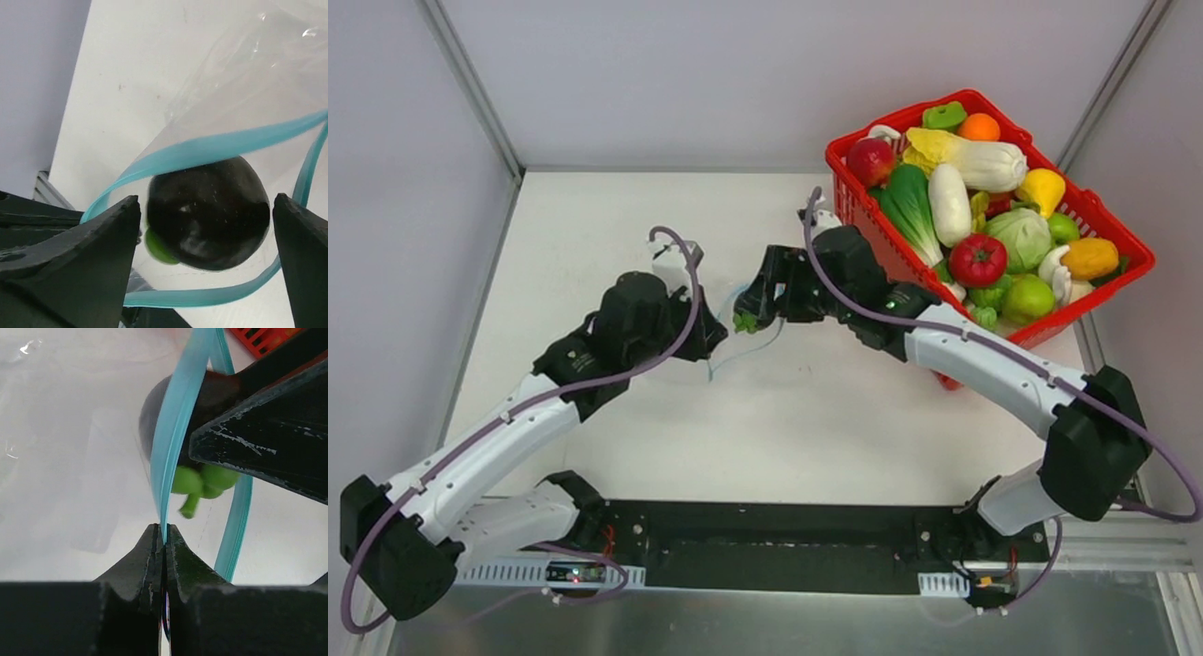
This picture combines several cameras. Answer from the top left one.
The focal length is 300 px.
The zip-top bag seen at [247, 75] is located 24 centimeters from the end effector's fingertips.
